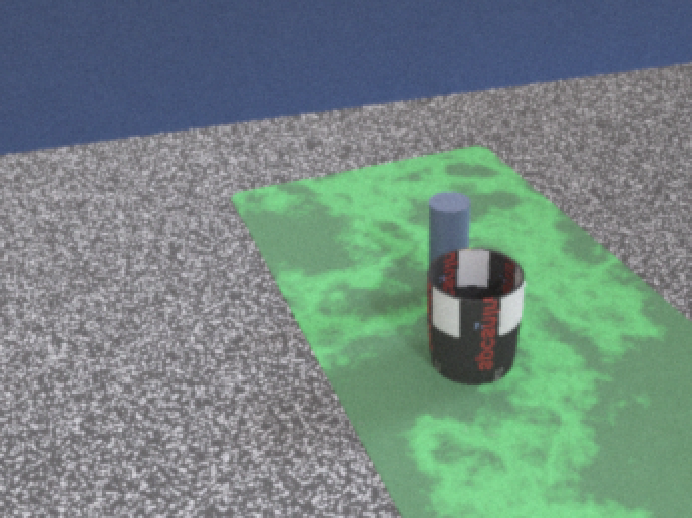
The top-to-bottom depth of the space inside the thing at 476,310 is 0.07 metres.
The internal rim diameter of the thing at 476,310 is 0.06 metres.
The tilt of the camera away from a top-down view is 57 degrees.
